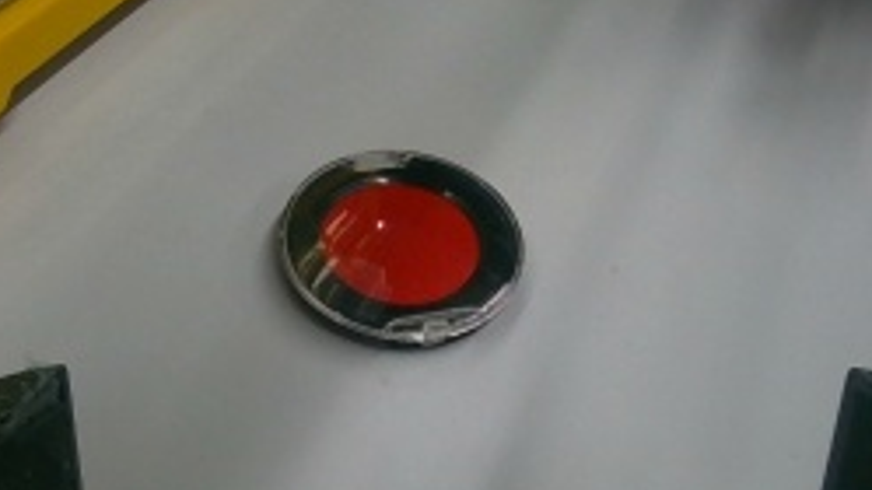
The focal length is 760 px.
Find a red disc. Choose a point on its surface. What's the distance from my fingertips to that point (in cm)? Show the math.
Where the fingertips would meet: at (446, 393), depth: about 11.4 cm
Red disc: at (400, 239), depth: about 19.8 cm
Forward = object depth - fingertip depth = 19.8 - 11.4 = 8.4 cm
Right of the fingertips: about -0.5 cm
Down from the fingertips: about -3.4 cm
Straight-line distance = sqrt(forward^2 + right^2 + down^2) = sqrt(8.4^2 + (-0.5)^2 + (-3.4)^2) = 9.1 cm
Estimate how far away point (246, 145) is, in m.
0.23
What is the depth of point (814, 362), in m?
0.20
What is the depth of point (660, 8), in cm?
28.5
